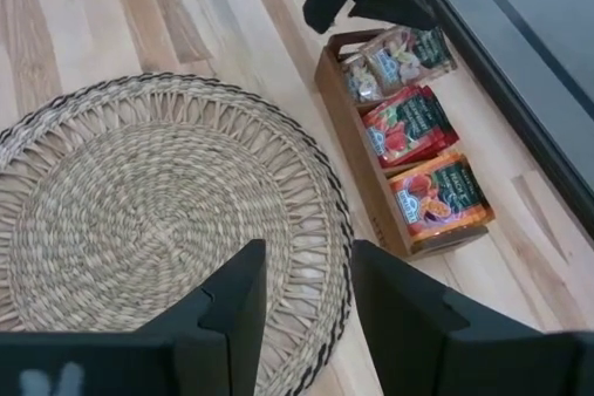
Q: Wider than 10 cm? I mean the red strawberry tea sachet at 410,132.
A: nope
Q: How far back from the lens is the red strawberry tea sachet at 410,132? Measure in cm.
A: Approximately 36.3 cm.
